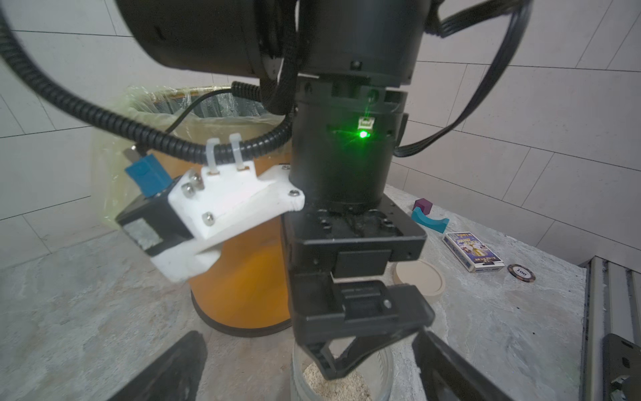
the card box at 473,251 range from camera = 426 mm
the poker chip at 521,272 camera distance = 411 mm
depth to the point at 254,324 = 298 mm
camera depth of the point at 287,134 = 118 mm
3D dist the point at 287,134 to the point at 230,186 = 39 mm
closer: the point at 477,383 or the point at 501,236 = the point at 477,383
